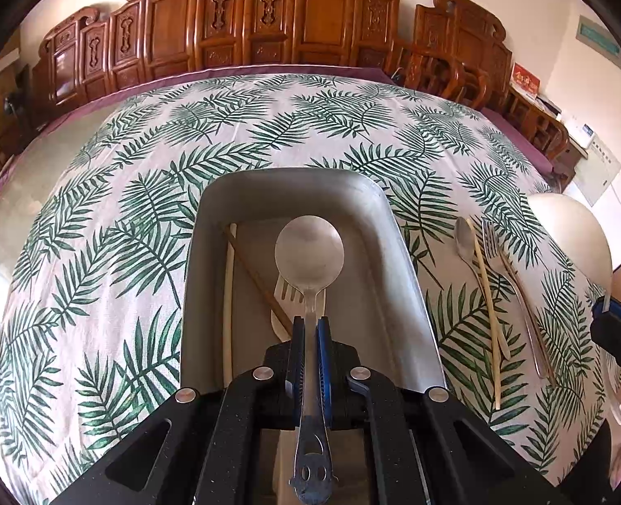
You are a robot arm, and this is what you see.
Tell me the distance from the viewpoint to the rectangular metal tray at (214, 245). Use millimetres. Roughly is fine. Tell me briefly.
About 161 millimetres.

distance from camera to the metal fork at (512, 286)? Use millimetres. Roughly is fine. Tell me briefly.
About 195 millimetres from the camera.

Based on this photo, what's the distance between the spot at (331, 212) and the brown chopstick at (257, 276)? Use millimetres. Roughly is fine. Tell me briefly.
Best guess: 76 millimetres.

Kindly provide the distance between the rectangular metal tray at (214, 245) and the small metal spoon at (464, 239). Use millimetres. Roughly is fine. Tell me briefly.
That's roughly 222 millimetres.

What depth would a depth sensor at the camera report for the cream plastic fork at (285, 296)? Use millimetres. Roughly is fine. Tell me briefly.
I'd estimate 163 millimetres.

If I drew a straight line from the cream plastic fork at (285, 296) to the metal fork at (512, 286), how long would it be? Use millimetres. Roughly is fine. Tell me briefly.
approx 227 millimetres

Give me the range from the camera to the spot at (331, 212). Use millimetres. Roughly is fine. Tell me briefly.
The camera is 198 millimetres from the spot at (331, 212).

